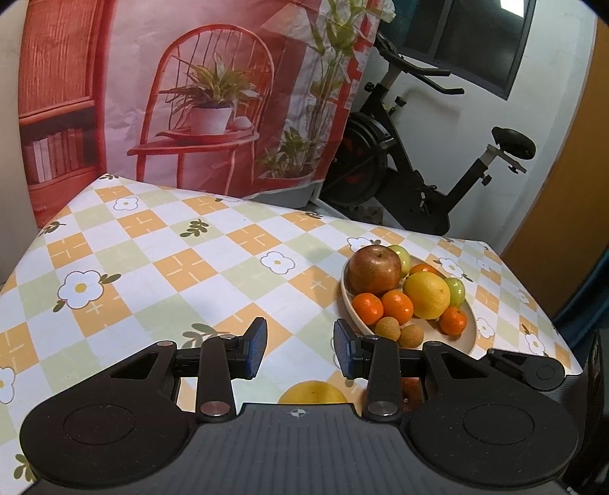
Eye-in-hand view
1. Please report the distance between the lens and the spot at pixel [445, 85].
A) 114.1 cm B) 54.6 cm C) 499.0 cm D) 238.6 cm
A)
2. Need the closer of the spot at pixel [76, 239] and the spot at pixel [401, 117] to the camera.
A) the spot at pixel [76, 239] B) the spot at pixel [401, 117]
A)
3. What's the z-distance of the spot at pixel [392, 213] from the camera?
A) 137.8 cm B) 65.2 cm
A)
